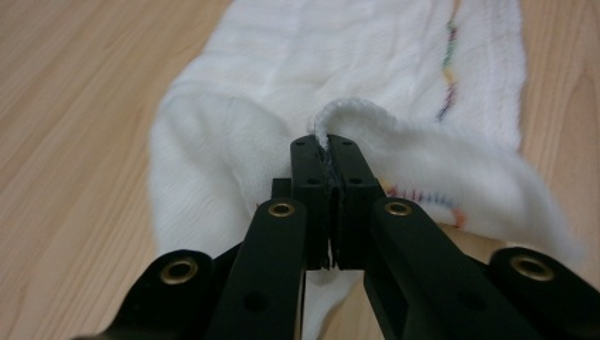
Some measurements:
Operator: Distance of the point at (561, 119) from the lens, in mm? No need to be exact.
Robot: 145 mm
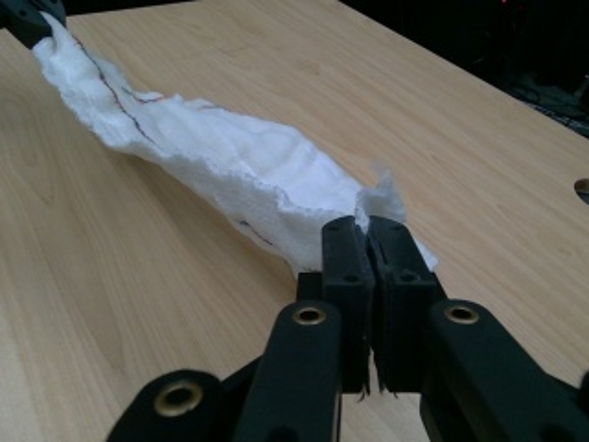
Operator: Distance of the point at (369, 253) from the lens, in mm? No need to be exact.
Robot: 95 mm
